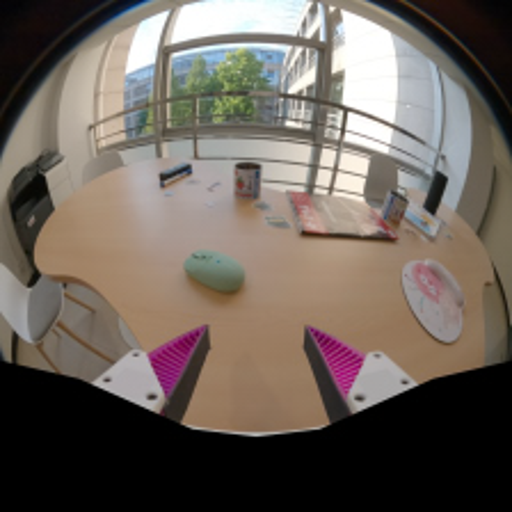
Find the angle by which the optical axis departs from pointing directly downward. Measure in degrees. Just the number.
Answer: 47
